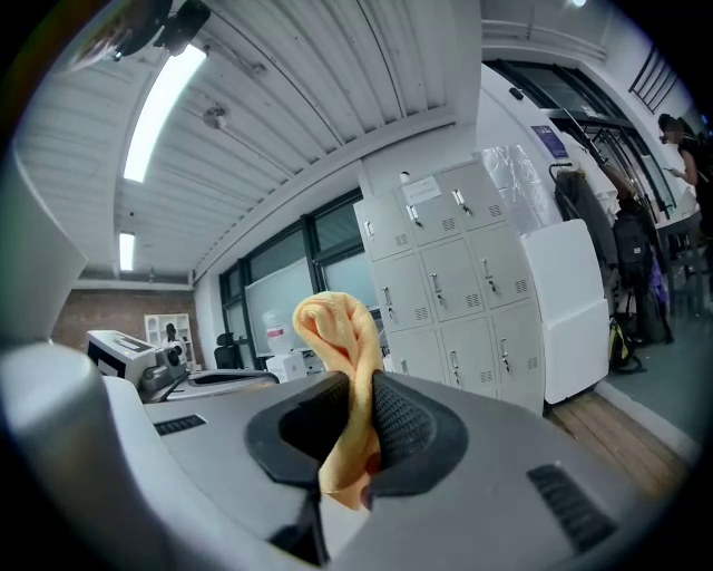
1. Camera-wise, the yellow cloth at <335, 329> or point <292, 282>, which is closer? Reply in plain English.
Of the yellow cloth at <335, 329> and point <292, 282>, the camera is closer to the yellow cloth at <335, 329>.
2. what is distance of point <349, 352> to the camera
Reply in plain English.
Along the camera's viewing axis, point <349, 352> is 0.10 m out.
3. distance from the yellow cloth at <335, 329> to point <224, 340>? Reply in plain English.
Measured point to point, the yellow cloth at <335, 329> and point <224, 340> are 2.92 m apart.
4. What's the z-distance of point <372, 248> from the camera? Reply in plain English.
From where the picture was taken, point <372, 248> is about 1.06 m away.
